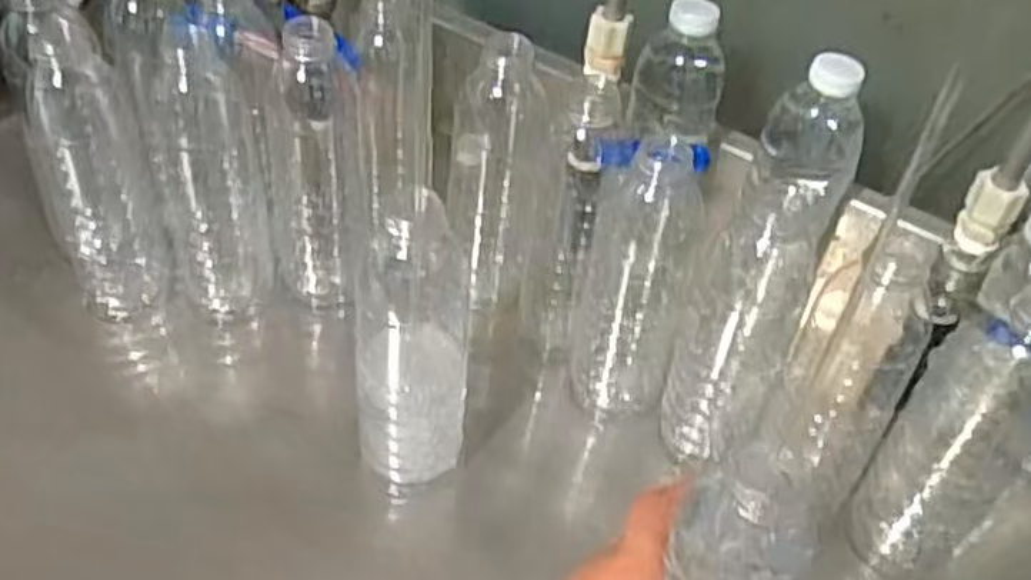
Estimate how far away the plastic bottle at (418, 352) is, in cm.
55.6
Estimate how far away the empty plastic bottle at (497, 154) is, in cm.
65.5
